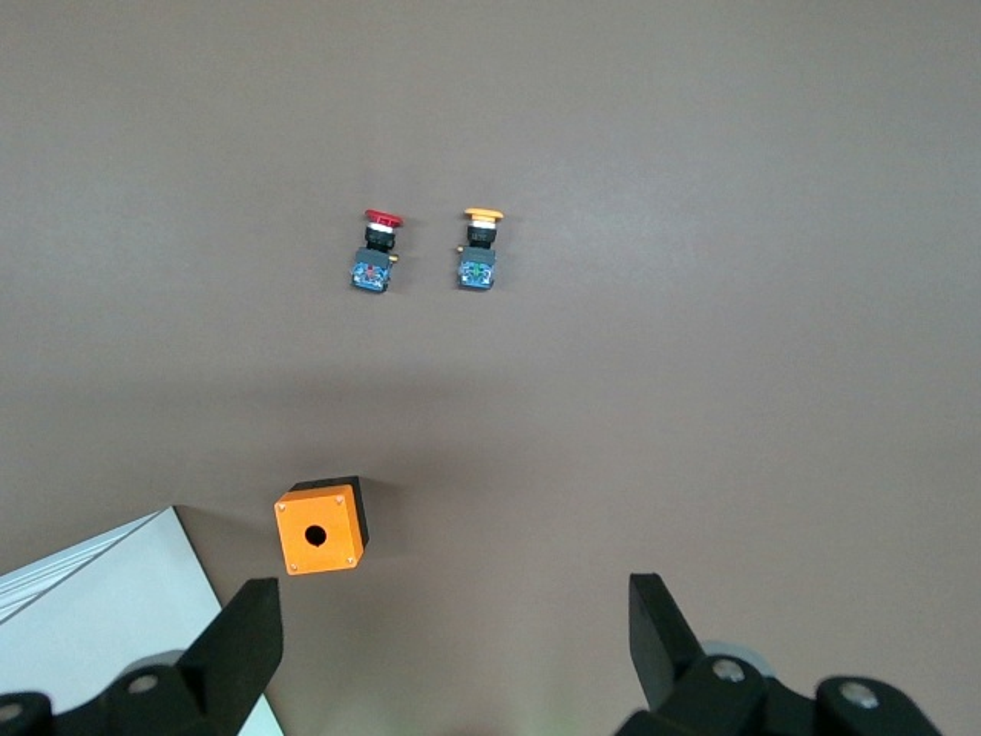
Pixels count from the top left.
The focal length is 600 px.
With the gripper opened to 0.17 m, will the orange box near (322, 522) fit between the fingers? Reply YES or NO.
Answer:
YES
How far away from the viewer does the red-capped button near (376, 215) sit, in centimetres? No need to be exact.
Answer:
58 cm
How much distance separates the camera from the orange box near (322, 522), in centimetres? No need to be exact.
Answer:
59 cm
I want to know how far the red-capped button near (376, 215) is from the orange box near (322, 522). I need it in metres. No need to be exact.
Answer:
0.31 m
